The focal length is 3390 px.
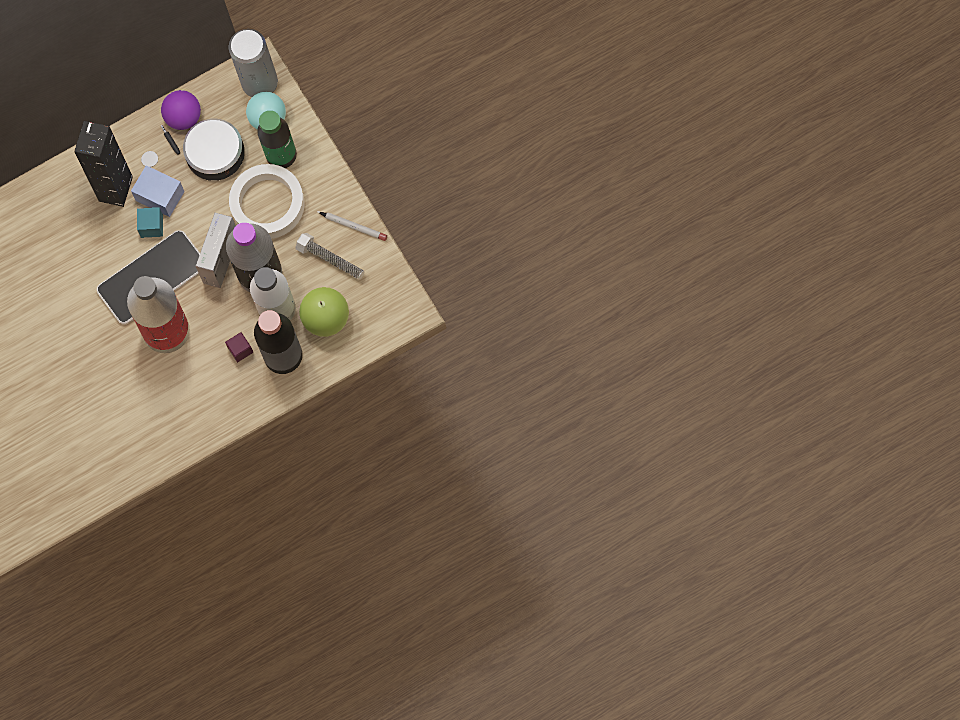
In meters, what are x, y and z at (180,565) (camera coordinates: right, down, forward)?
(-0.475, 0.326, 5.384)

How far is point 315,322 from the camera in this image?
4.70m

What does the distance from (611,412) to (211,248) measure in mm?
929

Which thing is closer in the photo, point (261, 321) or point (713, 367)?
point (261, 321)

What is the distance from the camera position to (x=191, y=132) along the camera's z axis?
4830 mm

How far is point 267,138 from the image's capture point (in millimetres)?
4747

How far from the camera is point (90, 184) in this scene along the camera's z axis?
4781 mm

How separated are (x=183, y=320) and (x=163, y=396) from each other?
11.2 cm

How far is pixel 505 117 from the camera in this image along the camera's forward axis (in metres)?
5.59

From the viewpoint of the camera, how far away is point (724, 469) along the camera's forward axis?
5.37 meters

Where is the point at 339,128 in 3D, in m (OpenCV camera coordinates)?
(-0.232, -0.382, 5.606)

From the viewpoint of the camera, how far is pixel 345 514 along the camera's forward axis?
539.0 centimetres

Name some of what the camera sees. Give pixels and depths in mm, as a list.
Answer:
- box [215, 251]: 4728 mm

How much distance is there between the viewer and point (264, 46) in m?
4.76

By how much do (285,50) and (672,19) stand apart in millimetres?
646

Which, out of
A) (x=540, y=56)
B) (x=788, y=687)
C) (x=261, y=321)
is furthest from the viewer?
(x=540, y=56)

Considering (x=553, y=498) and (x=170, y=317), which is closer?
(x=170, y=317)

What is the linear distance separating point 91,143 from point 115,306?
0.25 meters
